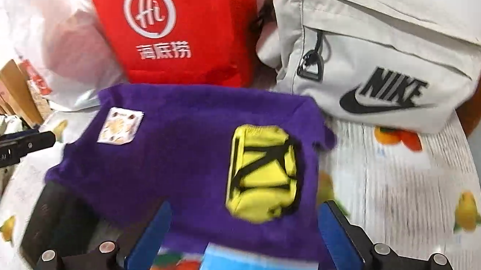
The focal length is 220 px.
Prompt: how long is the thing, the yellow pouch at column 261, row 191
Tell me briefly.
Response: 10.6 cm end to end.

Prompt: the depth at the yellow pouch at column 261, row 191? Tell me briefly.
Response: It's roughly 21.1 cm from the lens.

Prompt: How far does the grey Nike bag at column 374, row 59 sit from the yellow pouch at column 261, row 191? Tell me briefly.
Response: Close to 19.7 cm.

